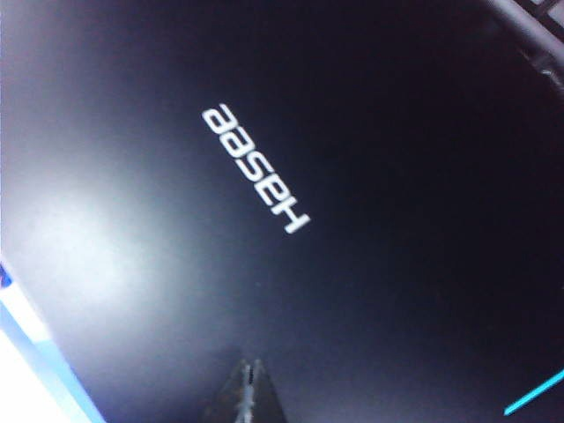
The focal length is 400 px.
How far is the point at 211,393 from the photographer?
4.32 inches

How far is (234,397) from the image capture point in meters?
0.08

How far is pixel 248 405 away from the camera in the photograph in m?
0.08

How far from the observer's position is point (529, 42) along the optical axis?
0.22m

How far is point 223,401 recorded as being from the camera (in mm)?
82

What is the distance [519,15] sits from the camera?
0.707 feet
